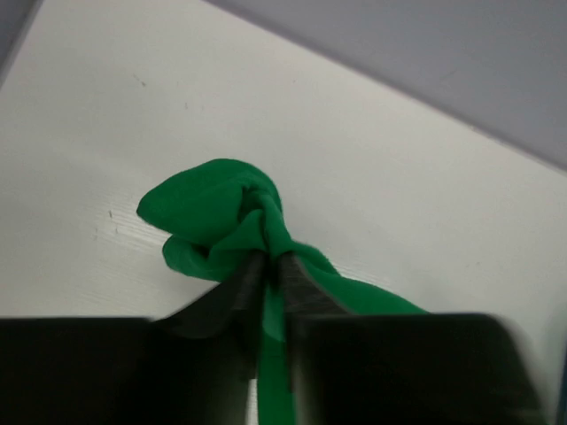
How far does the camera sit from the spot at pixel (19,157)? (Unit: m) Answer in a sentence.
By my estimate, the spot at pixel (19,157) is 0.374 meters from the camera.

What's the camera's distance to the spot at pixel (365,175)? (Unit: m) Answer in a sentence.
The distance between the lens and the spot at pixel (365,175) is 0.489 meters.

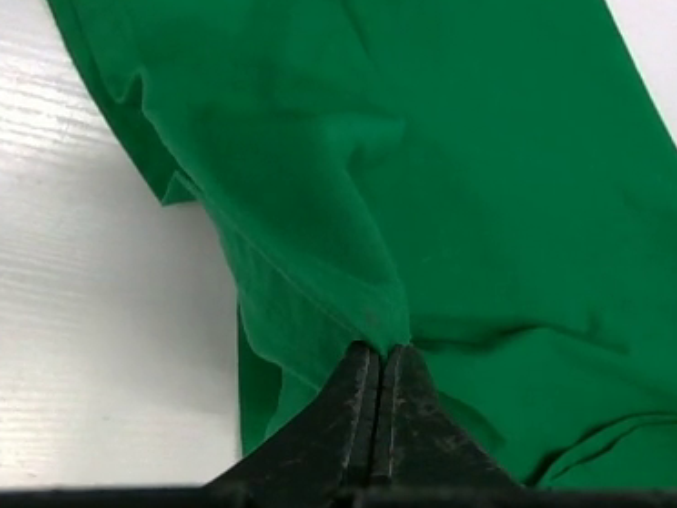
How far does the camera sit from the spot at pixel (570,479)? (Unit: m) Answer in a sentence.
By my estimate, the spot at pixel (570,479) is 0.372 meters from the camera.

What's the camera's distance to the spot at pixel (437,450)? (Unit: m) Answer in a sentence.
The distance between the lens and the spot at pixel (437,450) is 0.086 meters.

